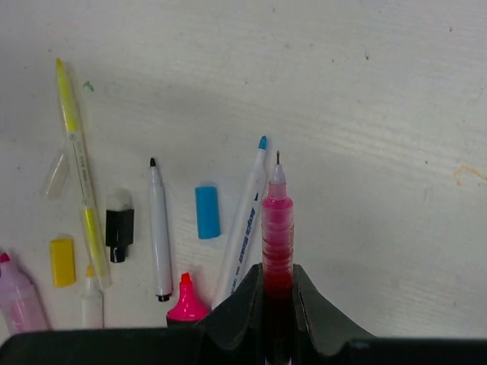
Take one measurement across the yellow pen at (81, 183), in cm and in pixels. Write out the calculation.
Actual size ≈ 14.4 cm
Endpoints: (58, 58), (102, 288)
Size in the image = sqrt((102 - 58)^2 + (288 - 58)^2) = 234 px
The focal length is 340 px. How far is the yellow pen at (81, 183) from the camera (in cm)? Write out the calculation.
Distance = focal length * actual size / size in the image = 340 * 14.4 / 234 = 20.9 cm
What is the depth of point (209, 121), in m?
0.20
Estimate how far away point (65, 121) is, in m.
0.21
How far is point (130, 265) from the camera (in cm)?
21.9
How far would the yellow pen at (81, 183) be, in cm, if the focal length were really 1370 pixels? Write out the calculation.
Distance = focal length * actual size / size in the image = 1370 * 14.4 / 234 = 84.3 cm
